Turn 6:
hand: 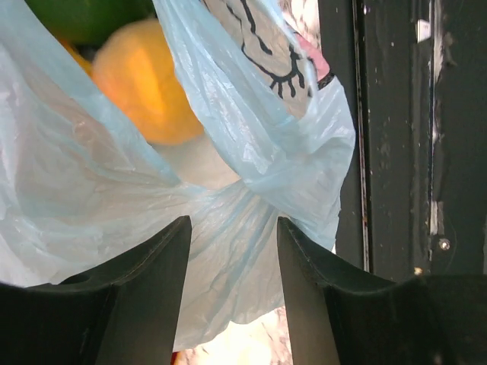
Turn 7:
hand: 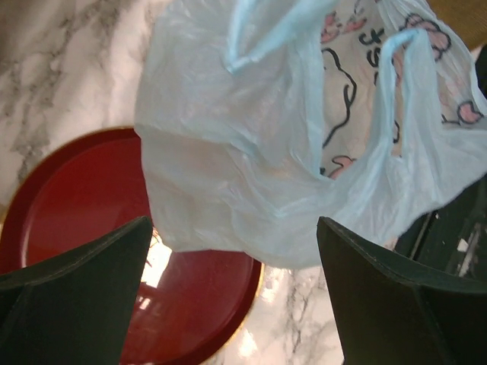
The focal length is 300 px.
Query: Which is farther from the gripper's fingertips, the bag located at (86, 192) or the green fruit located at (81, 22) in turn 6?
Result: The green fruit
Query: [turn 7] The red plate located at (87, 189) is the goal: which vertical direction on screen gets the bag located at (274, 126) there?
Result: Down
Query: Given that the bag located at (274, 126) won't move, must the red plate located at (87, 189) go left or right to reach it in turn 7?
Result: Right
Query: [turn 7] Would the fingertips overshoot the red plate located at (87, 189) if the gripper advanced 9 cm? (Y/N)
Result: N
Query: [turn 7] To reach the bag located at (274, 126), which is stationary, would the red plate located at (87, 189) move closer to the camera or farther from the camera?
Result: Closer
